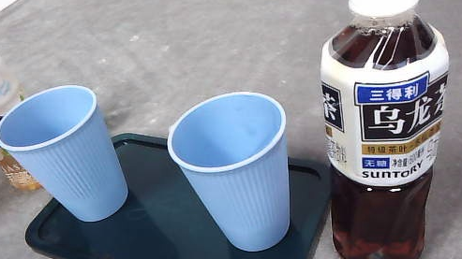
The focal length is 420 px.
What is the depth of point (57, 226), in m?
0.395
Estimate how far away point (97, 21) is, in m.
0.725
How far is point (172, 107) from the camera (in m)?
0.503
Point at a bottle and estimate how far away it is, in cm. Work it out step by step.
Position in the image: (385, 64)
Edges: (325, 120), (440, 120)
Apparent size = 440 - 325 = 115 px
True size: about 5.8 cm
Depth = focal length * true size / apparent size = 420 * 5.8 / 115 = 21.2 cm
